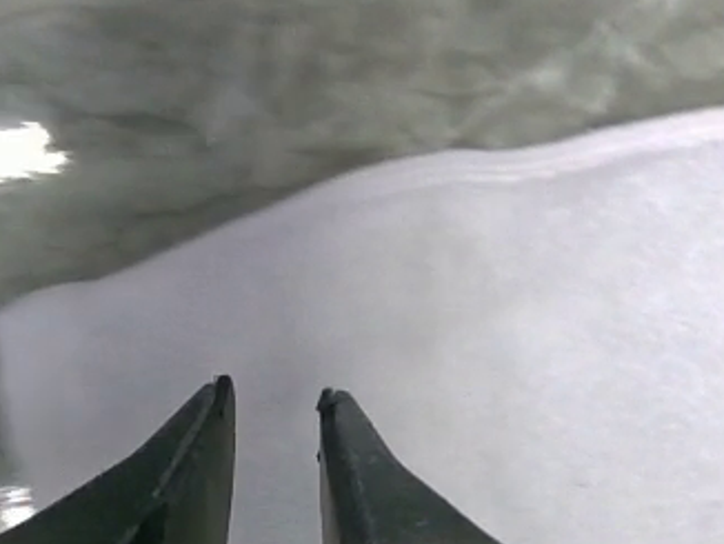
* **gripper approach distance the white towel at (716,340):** 4.8 cm
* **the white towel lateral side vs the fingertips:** right
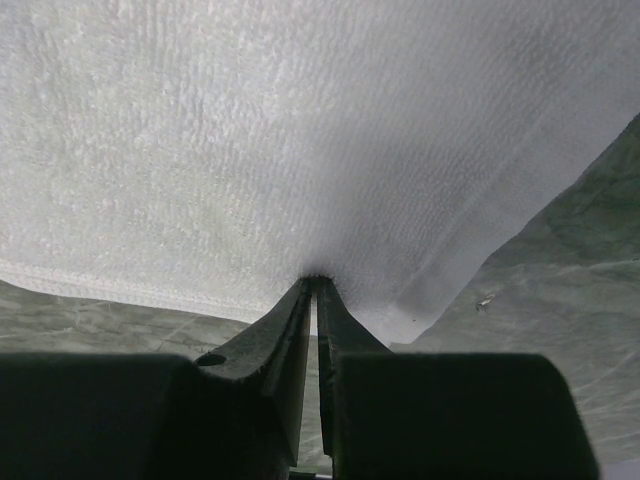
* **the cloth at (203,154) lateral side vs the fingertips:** left
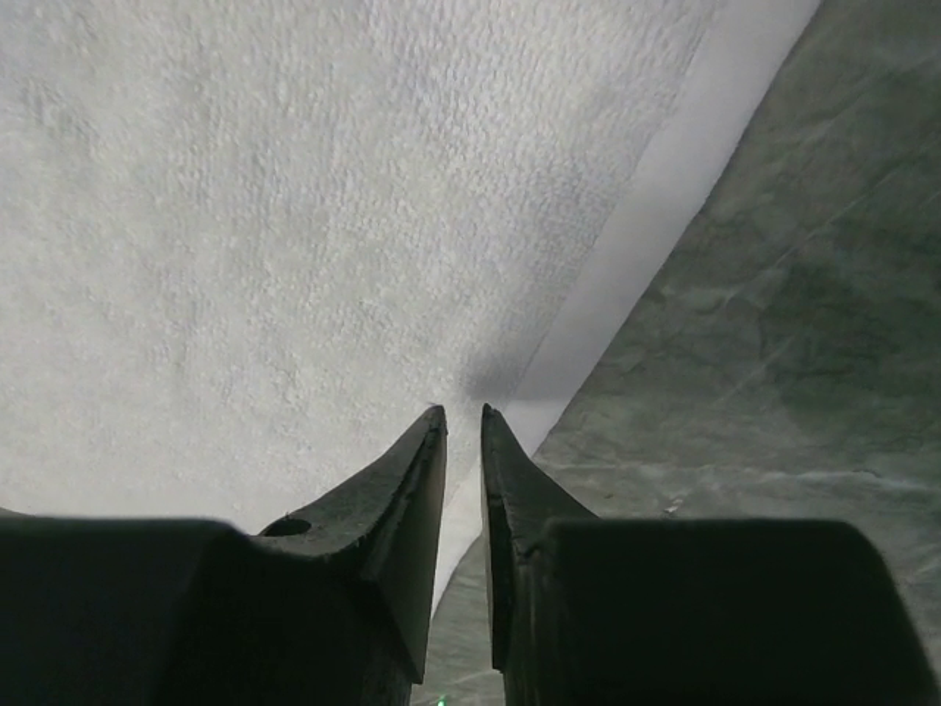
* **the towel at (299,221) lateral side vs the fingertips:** left
